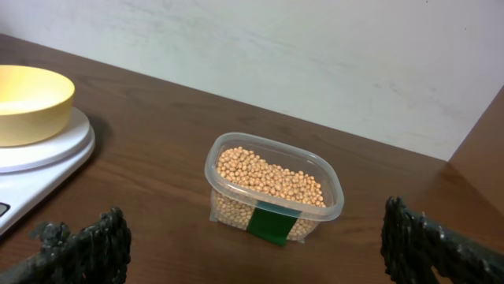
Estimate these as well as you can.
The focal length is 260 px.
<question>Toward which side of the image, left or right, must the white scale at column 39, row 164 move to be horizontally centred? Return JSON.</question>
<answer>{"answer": "right"}</answer>
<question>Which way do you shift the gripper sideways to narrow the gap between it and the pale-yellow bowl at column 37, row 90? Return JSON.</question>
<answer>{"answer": "left"}</answer>
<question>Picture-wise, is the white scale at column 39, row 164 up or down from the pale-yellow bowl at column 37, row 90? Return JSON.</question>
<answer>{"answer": "down"}</answer>
